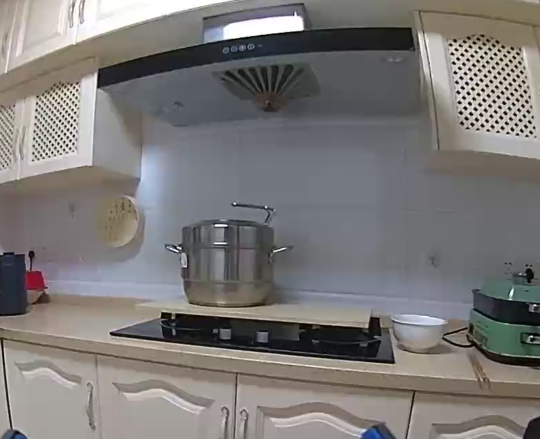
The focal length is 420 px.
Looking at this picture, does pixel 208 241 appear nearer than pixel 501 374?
No

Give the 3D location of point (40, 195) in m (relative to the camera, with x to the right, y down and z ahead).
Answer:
(-1.086, -0.159, 1.813)

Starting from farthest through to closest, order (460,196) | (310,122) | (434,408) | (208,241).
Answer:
(310,122)
(460,196)
(208,241)
(434,408)

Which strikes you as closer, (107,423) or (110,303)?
(107,423)

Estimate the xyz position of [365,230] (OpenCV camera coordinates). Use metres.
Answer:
(0.330, 0.028, 1.434)

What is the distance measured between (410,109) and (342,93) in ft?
0.784

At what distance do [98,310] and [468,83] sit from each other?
4.923ft

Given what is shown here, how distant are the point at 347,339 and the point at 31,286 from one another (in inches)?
53.88

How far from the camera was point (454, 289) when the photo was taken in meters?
1.334

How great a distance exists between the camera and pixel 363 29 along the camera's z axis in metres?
0.970

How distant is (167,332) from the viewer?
1.138 meters

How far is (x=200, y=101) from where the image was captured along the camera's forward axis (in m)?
1.428

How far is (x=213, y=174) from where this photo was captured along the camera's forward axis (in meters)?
1.596

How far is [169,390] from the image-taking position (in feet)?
3.119

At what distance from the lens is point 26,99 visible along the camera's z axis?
1.496 meters

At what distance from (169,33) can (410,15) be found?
0.776 meters

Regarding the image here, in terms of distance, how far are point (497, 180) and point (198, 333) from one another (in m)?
1.134

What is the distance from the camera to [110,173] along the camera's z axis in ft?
5.028

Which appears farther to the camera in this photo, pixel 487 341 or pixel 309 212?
pixel 309 212

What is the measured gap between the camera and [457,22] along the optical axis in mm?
1090

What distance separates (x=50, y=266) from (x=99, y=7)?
1.199m

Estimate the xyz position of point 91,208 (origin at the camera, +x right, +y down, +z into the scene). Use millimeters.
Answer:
(-772, -70, 1730)

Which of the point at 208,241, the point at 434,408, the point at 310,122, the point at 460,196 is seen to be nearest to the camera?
the point at 434,408
